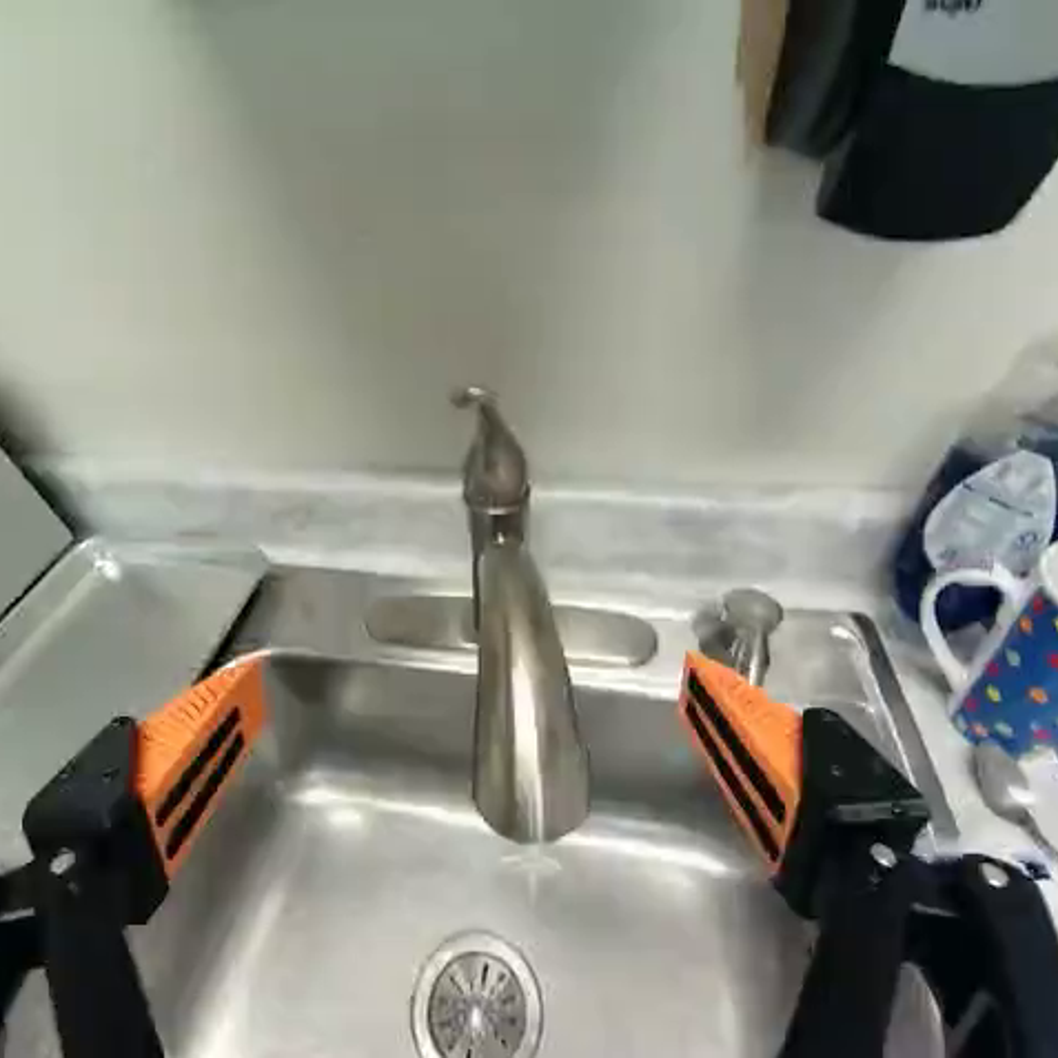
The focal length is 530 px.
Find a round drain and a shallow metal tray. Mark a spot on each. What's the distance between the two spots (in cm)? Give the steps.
Round drain: at (480, 1001), depth ≈ 46.6 cm
Shallow metal tray: at (74, 695), depth ≈ 47.5 cm
Offset across the image ≈ 45.4 cm
Depth offset = 47.5 - 46.6 = 0.9 cm
Total distance = √(offset across the image² + depth offset²) = √(45.4² + 0.9²) = 45.4 cm
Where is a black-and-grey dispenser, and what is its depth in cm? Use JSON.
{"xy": [979, 140], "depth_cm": 20.2}
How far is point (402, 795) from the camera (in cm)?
56.8
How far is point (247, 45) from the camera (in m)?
0.303
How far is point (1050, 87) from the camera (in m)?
0.184
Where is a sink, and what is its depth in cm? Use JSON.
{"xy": [349, 879], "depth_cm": 53.3}
